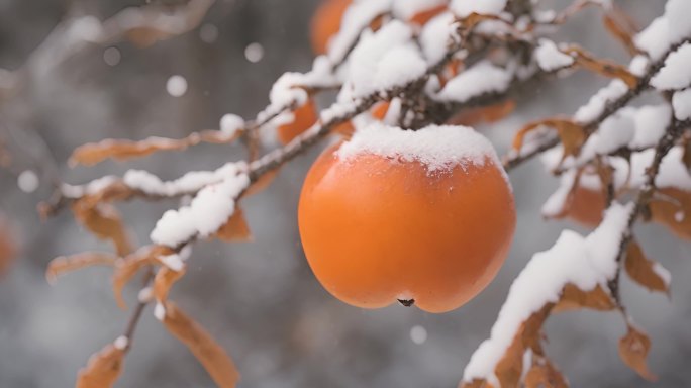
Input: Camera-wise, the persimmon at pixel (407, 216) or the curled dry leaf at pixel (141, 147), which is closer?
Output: the persimmon
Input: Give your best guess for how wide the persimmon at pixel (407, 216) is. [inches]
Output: 2.8 inches
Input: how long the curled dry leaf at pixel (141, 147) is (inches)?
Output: 2.6 inches
